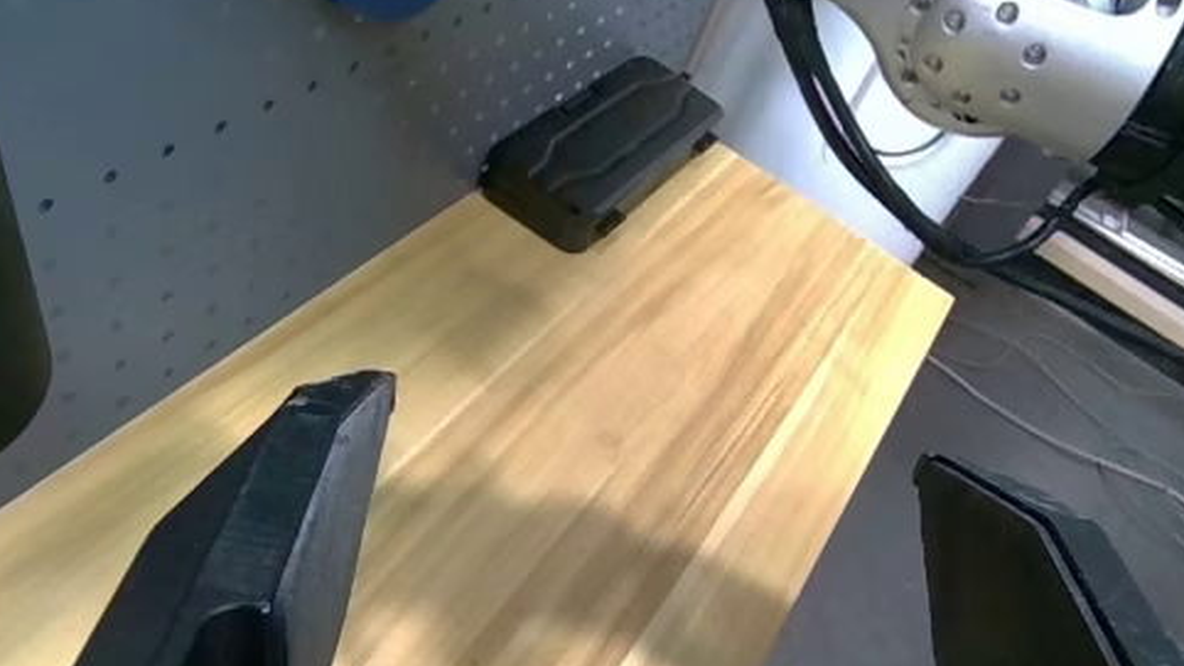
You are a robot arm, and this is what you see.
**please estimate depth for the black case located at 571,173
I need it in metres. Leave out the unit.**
0.592

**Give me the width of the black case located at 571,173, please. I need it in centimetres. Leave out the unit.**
8.1

